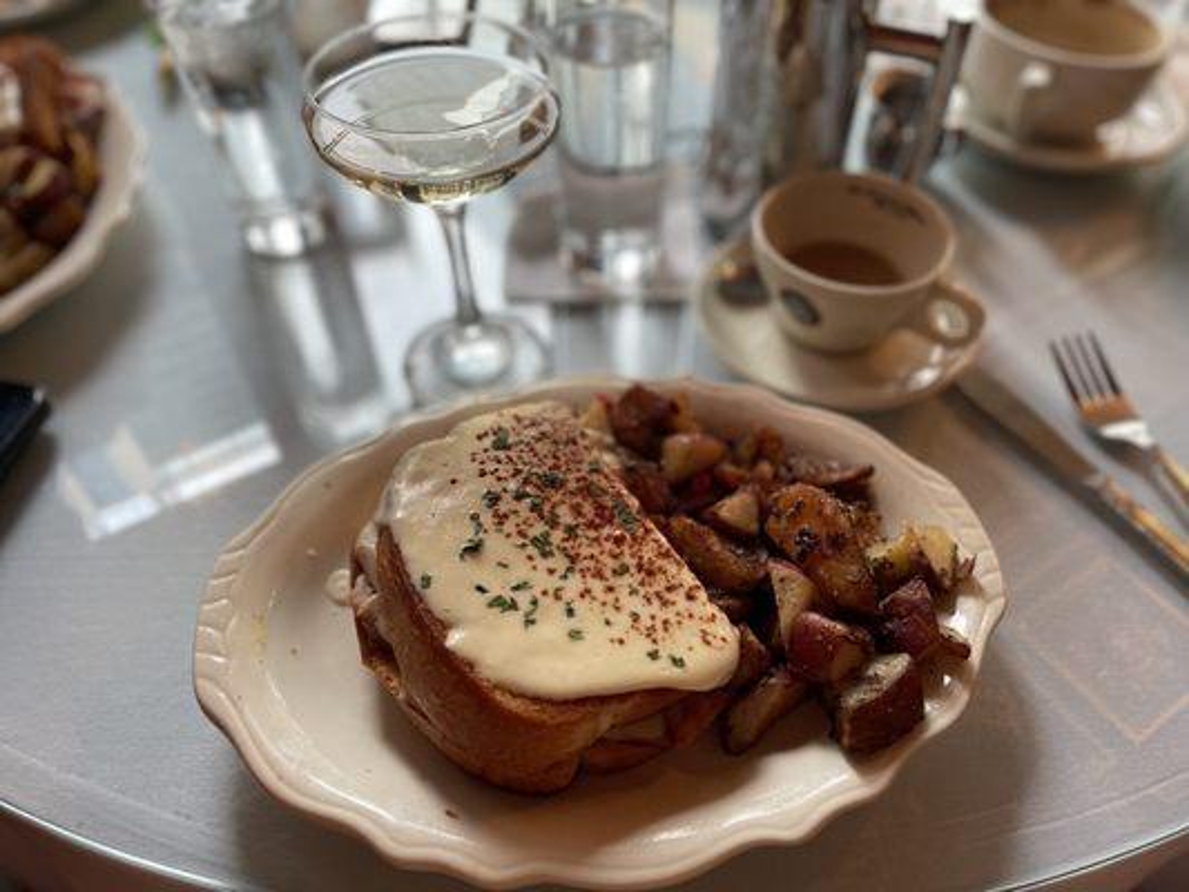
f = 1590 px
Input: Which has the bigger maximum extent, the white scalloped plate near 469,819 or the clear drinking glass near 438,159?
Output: white scalloped plate
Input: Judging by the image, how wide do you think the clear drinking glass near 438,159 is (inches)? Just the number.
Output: 3.6
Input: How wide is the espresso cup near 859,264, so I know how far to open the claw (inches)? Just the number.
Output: 3.3
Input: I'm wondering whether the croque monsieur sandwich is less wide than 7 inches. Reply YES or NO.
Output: YES.
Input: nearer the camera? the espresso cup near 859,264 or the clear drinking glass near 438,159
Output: clear drinking glass
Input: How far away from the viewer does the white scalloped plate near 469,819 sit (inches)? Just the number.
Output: 21.1
